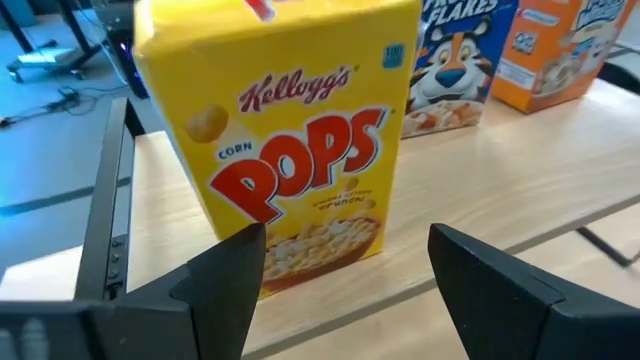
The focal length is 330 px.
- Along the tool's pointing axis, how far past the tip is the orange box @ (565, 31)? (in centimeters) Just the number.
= 13.9
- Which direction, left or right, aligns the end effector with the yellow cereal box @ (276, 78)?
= left
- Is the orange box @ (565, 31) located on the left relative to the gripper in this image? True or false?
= False
